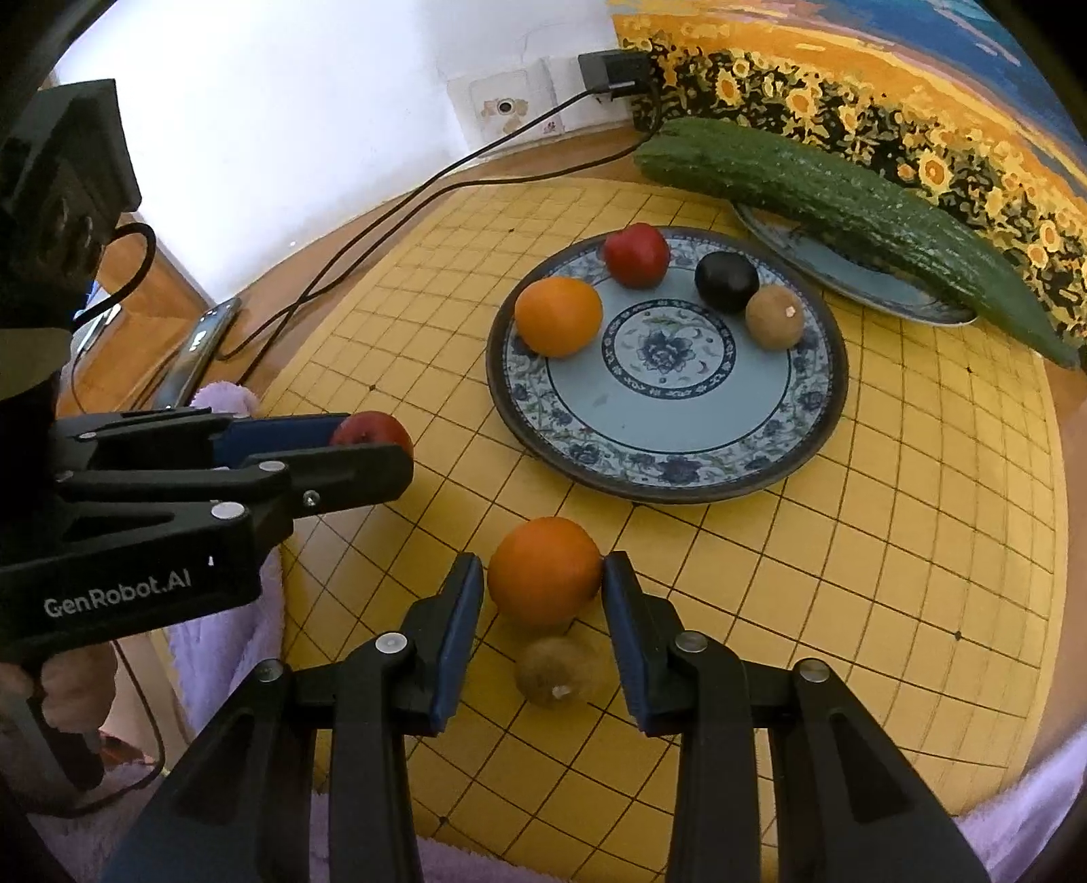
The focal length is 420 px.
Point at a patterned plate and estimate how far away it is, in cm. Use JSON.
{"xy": [670, 409], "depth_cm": 15.0}
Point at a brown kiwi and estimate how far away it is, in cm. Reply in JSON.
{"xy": [775, 311], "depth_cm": 13.4}
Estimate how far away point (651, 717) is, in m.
0.06
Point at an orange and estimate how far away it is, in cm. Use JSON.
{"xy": [560, 311], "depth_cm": 15.0}
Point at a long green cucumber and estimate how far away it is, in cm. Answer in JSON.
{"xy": [764, 170], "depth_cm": 14.6}
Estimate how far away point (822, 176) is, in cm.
13.4
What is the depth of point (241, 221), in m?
0.29
